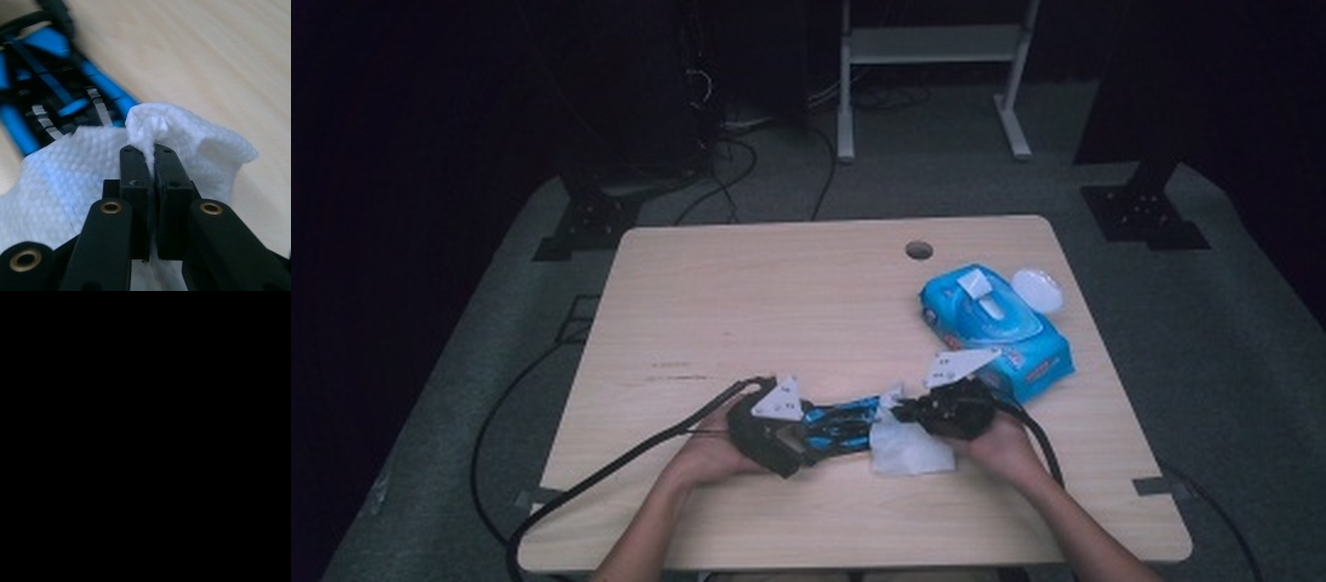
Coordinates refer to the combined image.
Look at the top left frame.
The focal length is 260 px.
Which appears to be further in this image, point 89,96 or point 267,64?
point 267,64

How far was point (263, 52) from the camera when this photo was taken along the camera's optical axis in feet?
0.64

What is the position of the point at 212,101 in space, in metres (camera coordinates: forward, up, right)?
(0.170, 0.028, 0.041)

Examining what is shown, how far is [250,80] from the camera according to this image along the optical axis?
18.1 centimetres

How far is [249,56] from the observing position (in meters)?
0.19

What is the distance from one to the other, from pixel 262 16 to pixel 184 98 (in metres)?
0.11

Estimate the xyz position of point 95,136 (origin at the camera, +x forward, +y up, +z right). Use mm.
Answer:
(97, 3, -19)

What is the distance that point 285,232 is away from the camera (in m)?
0.13

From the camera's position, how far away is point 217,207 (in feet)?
0.23

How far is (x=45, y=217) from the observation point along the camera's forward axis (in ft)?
0.30

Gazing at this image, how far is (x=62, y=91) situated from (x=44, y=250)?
10.7 cm

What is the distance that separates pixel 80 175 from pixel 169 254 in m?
0.04

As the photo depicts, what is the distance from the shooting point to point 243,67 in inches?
7.38

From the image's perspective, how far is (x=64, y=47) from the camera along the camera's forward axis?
0.15 meters

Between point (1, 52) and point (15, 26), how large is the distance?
2.0 cm

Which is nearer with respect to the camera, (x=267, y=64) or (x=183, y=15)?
(x=267, y=64)

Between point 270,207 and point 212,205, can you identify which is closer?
point 212,205
